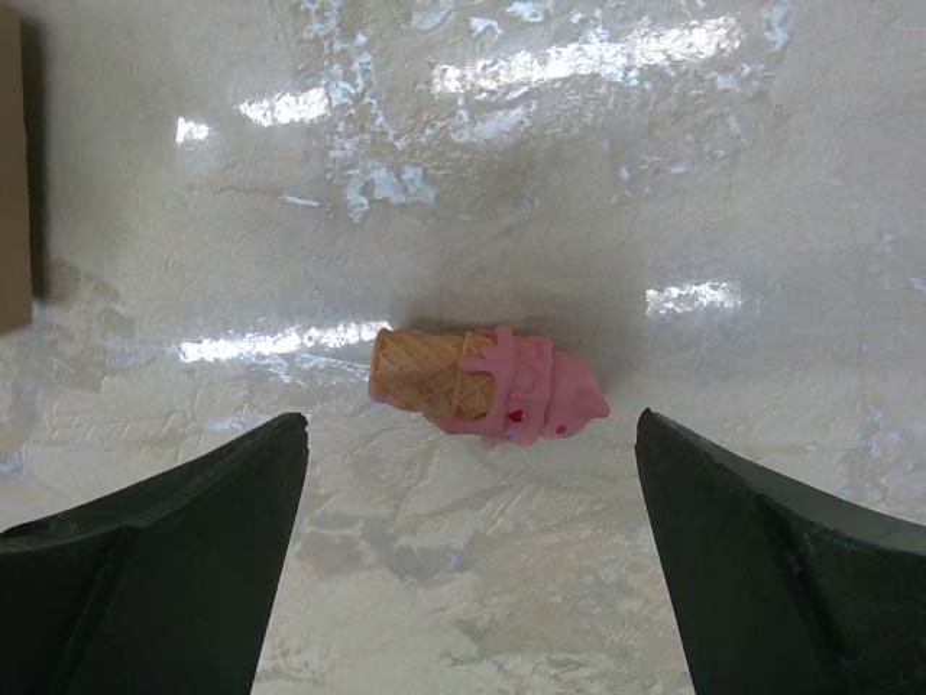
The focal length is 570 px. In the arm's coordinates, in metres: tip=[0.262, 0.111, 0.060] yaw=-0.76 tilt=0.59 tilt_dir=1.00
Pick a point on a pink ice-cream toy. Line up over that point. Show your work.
Pink ice-cream toy: pixel (497, 384)
Spot straight below the gripper: (476, 402)
Error right in the picture ≈ 0.005 m
Error up in the picture ≈ 0.006 m
Picture right, in the arm's axes = (cos(yaw), sin(yaw)) = (cos(-0.76), sin(-0.76)) = (0.725, -0.689)
Picture up, in the arm's axes = (-sin(yaw), cos(yaw)) = (0.689, 0.725)
Move = error right × picture right + error up × picture up = 0.005 × (0.725, -0.689) + 0.006 × (0.689, 0.725) = (0.008, 0.001) m
New position = tip + move = (0.262, 0.111) + (0.008, 0.001) = (0.270, 0.112) m
Length of the move = √(0.008² + 0.001²) = 0.008 m
Lined up before the move (within 0.02 m)? 0.008 < 0.02, so yes
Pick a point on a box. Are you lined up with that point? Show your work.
Box: pixel (15, 184)
Spot straight below the gripper: (476, 402)
Error right in the picture ≈ -0.155 m
Error up in the picture ≈ 0.061 m
Picture right, in the arm's axes = (cos(yaw), sin(yaw)) = (cos(-0.76), sin(-0.76)) = (0.725, -0.689)
Picture up, in the arm's axes = (-sin(yaw), cos(yaw)) = (0.689, 0.725)
Move = error right × picture right + error up × picture up = -0.155 × (0.725, -0.689) + 0.061 × (0.689, 0.725) = (-0.070, 0.151) m
New position = tip + move = (0.262, 0.111) + (-0.070, 0.151) = (0.192, 0.262) m
Length of the move = √((-0.070)² + 0.151²) = 0.166 m
Lined up (within 0.02 m)? 0.166 ≥ 0.02, so no
